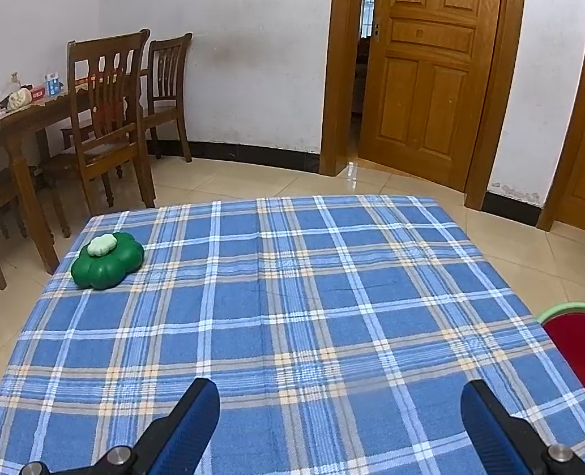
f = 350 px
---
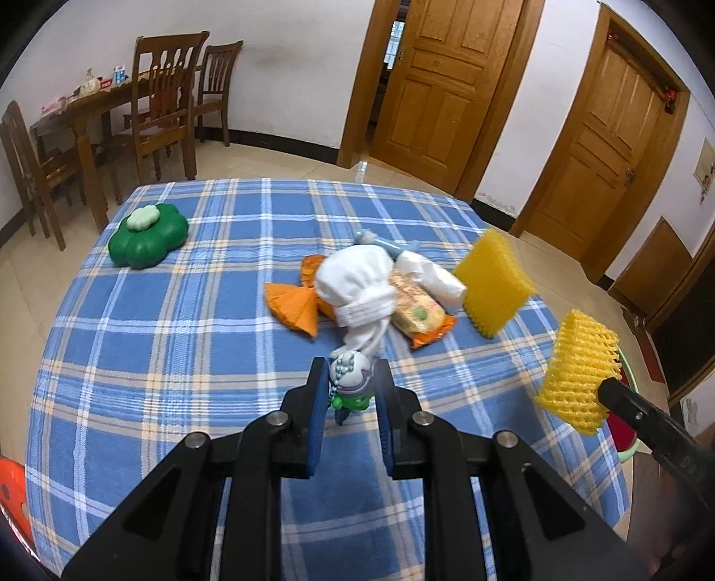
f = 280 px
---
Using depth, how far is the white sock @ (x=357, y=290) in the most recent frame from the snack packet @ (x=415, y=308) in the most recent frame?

Approx. 6.3 cm.

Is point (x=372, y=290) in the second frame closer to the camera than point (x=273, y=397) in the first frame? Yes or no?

Yes.

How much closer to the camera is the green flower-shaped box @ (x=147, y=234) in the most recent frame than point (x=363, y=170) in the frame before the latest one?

201.9 cm.

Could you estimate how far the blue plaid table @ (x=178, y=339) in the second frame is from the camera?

Approx. 17.8 cm.

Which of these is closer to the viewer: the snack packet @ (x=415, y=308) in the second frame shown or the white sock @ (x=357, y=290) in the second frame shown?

The white sock.

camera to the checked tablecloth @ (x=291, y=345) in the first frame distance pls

Approx. 28.8 cm.

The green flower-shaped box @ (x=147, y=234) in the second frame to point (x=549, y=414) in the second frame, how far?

Approx. 41.9 cm.

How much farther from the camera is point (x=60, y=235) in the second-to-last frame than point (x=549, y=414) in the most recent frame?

145.5 cm.

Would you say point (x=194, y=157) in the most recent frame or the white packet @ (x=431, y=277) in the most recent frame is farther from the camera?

Point (x=194, y=157) in the most recent frame.

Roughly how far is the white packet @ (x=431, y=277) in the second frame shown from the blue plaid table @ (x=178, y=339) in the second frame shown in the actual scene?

Approx. 21.9 cm.

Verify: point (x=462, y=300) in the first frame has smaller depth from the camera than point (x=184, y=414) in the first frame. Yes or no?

No.

